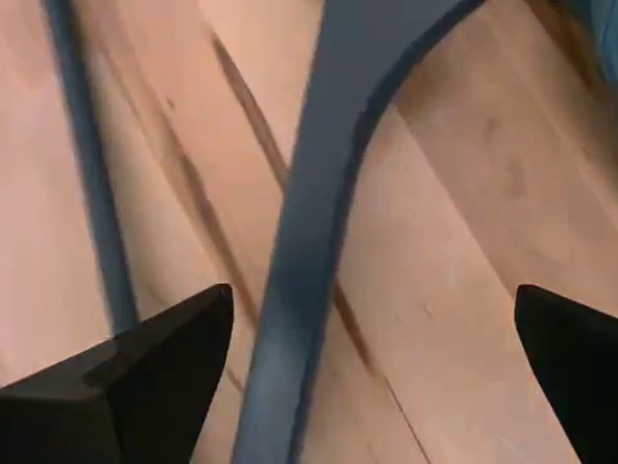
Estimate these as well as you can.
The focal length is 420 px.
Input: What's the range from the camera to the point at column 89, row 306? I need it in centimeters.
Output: about 16.2 cm
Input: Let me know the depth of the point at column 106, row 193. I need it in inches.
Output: about 6.4 in
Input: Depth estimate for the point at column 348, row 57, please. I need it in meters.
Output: about 0.145 m
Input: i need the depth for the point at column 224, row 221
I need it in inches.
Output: about 6.1 in
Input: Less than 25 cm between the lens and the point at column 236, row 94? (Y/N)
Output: Y
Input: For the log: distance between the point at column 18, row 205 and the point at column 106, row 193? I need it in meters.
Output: about 0.037 m
